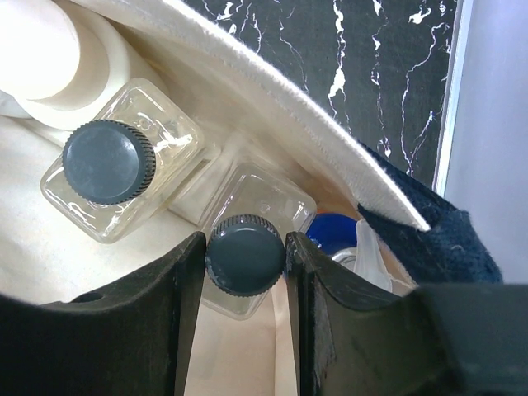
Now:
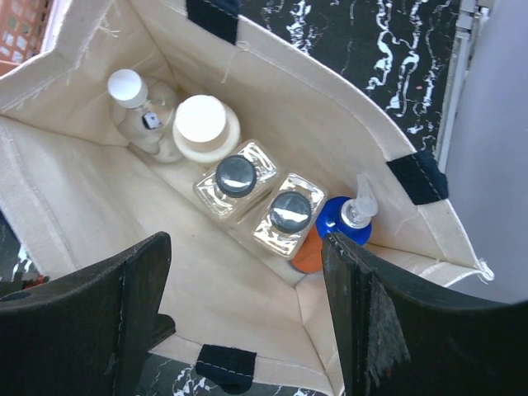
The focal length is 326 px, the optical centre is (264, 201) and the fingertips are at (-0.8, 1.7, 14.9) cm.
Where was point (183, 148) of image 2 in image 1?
[28, 110]
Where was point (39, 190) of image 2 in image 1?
out of view
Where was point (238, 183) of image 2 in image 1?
[110, 179]
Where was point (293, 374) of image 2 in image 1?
out of view
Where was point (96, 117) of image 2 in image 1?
out of view
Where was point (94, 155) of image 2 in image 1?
out of view
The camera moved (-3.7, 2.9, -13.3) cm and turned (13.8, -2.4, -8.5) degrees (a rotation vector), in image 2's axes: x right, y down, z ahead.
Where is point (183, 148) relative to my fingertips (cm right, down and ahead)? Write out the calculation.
In image 1: (28, 110)
Lens distortion: small
Corrected for the turn = (28, 110) rotated by (-13.8, 2.4, 8.5) degrees = (68, 162)
Shift in x = 68 − 183 = -115 px
Pixels from centre = 68 − 264 = -196 px
Depth = (focal length × move right − pixels from centre × move ahead) / shift = (326 × (-3.7) − (-196) × (-13.3)) / (-115) = (-1206.2 − 2606.8) / (-115) = -3813 / (-115) = 33.2 cm
Right of the camera = (x − centre x) × depth / focal length = (183 − 264) × 33.2 / 326 = -8.2 cm
Down from the camera = (y − centre y) × depth / focal length = (148 − 201) × 33.2 / 326 = -5.4 cm
Offset = (right, down, depth) − fingertips = (-8.2, -5.4, 33.2) − (-0.8, 1.7, 14.9) = (-7.4, -7.1, 18.3) cm
Between the fingers? no
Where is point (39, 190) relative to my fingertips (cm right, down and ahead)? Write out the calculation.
In image 1: out of view, so can't triangulate
Estimated depth ≈ 23.6 cm
Right of the camera ≈ -16.6 cm
Down from the camera ≈ -0.8 cm
Offset = (right, down, depth) − fingertips = (-16.6, -0.8, 23.6) − (-0.8, 1.7, 14.9) = (-15.8, -2.5, 8.7) cm
Between the fingers? no
